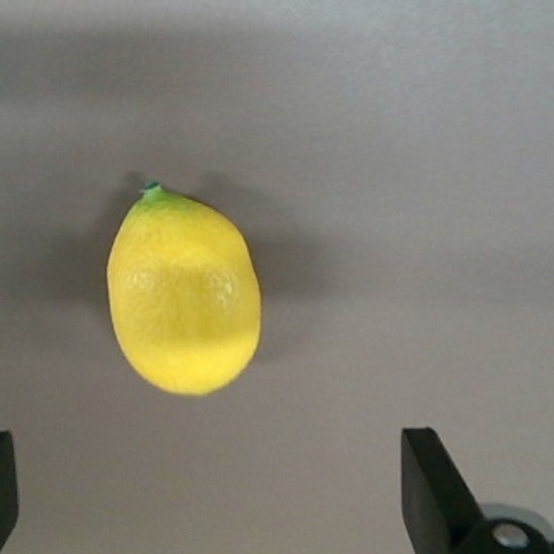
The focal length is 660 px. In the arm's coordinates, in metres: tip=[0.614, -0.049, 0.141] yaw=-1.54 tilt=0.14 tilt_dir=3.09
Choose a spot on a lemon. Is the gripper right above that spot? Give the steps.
Lemon: pixel (183, 285)
Going straight down, the gripper lands at: (224, 305)
Offset right in the image ≈ -0.015 m
Offset up in the image ≈ 0.009 m
Image right, in the arm's axes = (cos(yaw), sin(yaw)) = (cos(-1.54), sin(-1.54)) = (0.031, -1.000)
Image up, in the arm's axes = (-sin(yaw), cos(yaw)) = (1.000, 0.031)
Move = offset right × image right + offset up × image up = -0.015 × (0.031, -1.000) + 0.009 × (1.000, 0.031) = (0.009, 0.015) m
Target = tip + move = (0.614, -0.049) + (0.009, 0.015) = (0.623, -0.034) m
Length of the move = √(0.009² + 0.015²) = 0.017 m
Lined up (within 0.02 m)? 0.017 < 0.02, so yes
